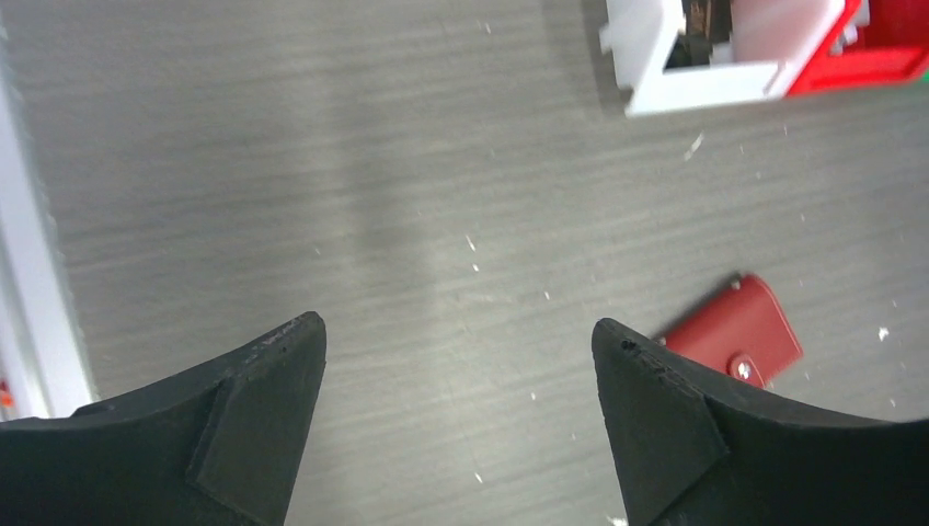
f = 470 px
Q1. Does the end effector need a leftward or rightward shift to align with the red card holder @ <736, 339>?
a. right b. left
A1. a. right

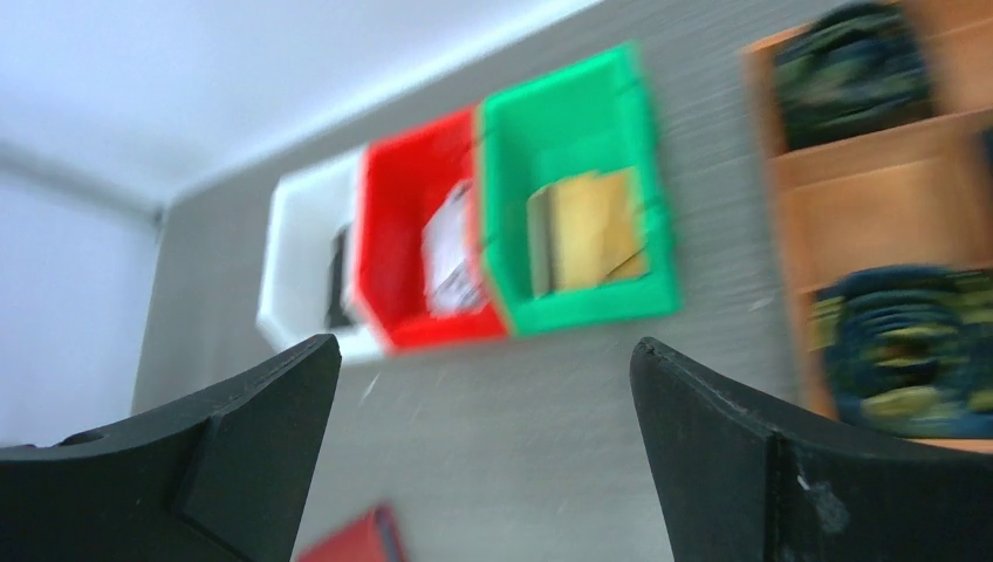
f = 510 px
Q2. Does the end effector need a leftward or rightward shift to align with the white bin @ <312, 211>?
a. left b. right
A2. a. left

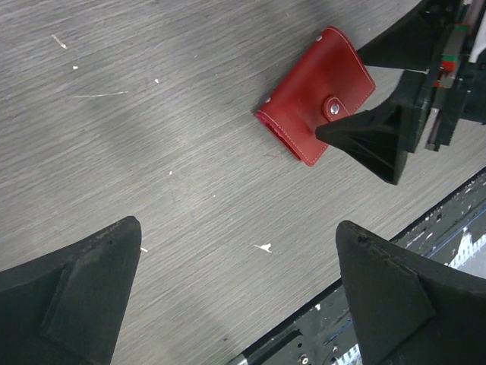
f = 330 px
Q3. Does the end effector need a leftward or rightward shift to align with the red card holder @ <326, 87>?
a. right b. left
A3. a. right

